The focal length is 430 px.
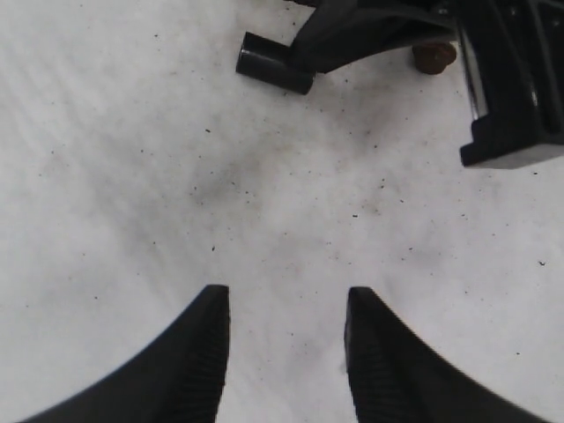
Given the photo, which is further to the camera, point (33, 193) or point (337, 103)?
point (337, 103)

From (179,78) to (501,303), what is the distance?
18.6cm

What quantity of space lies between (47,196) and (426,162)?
17.0 cm

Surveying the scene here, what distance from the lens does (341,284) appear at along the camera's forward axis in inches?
7.89

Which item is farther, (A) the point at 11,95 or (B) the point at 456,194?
(B) the point at 456,194

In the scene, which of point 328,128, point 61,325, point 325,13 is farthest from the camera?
point 328,128

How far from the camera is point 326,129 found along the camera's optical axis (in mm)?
204

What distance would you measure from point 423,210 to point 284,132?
0.077 metres

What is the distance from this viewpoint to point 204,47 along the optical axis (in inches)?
7.70

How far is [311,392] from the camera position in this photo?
0.195 meters

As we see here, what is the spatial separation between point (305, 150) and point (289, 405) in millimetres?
114

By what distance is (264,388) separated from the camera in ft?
0.628

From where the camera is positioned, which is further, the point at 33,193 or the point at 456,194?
the point at 456,194

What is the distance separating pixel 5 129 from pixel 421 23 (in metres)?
0.165

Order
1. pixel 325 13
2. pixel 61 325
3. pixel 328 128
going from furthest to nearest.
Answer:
pixel 328 128 > pixel 61 325 > pixel 325 13

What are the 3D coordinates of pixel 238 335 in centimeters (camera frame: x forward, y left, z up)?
(19.1, 1.9, -6.2)

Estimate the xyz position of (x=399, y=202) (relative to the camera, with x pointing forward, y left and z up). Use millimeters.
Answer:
(208, -56, -5)

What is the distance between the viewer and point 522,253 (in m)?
0.218

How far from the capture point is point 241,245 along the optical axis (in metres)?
0.193

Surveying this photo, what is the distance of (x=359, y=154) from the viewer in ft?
0.676

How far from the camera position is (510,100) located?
0.092 m

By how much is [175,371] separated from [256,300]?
0.394 ft

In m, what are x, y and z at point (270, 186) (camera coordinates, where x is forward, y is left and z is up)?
(0.197, 0.005, 0.003)
